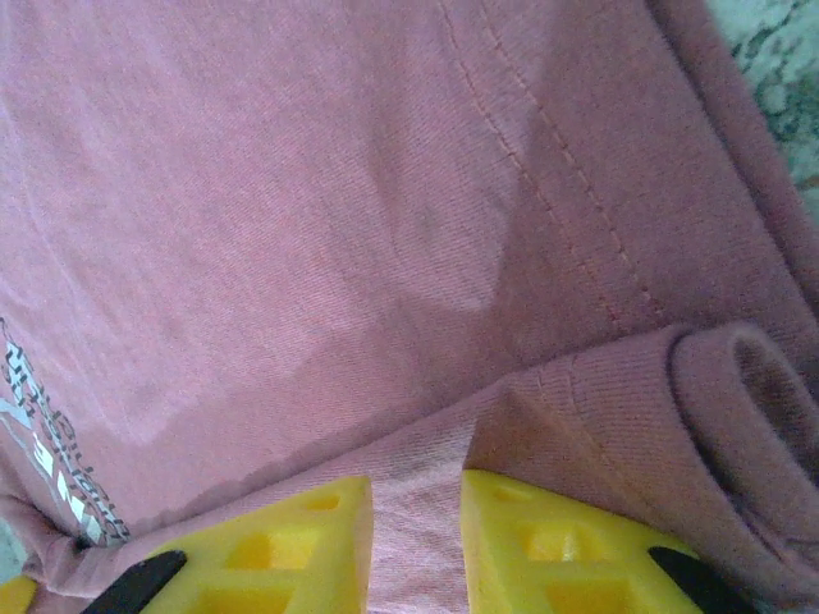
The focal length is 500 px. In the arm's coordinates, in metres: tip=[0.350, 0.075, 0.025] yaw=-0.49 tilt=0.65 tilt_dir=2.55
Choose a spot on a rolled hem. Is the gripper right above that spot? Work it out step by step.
Rolled hem: pixel (730, 424)
Spot straight below the gripper: (433, 480)
Error right in the picture ~ 0.044 m
Error up in the picture ~ 0.036 m
Picture right, in the arm's axes = (cos(yaw), sin(yaw)) = (cos(-0.49), sin(-0.49)) = (0.882, -0.471)
Picture up, in the arm's axes = (-sin(yaw), cos(yaw)) = (0.471, 0.882)
Move = error right * picture right + error up * picture up = 0.044 * (0.882, -0.471) + 0.036 * (0.471, 0.882) = (0.056, 0.011) m
New position = tip + move = (0.350, 0.075) + (0.056, 0.011) = (0.406, 0.086) m
Length of the move = sqrt(0.056**2 + 0.011**2) = 0.057 m
Lined up (within 0.02 m)? 0.057 >= 0.02, so no
